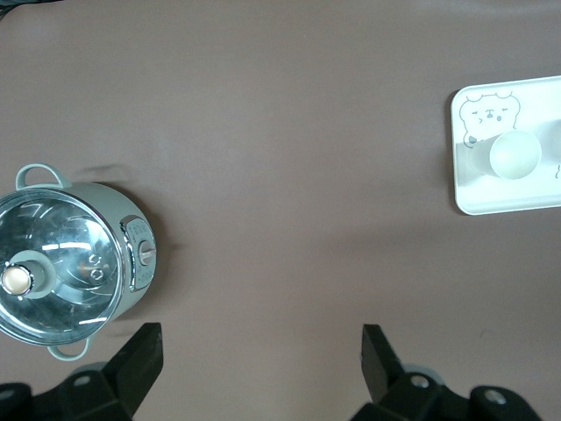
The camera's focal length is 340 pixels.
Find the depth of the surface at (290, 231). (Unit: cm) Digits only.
62.2

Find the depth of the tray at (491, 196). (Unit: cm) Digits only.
59.8

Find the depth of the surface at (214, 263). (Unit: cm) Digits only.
63.4

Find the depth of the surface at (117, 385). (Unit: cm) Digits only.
11.5

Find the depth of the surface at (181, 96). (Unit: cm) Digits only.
59.9

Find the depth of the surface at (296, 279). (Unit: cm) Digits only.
63.2

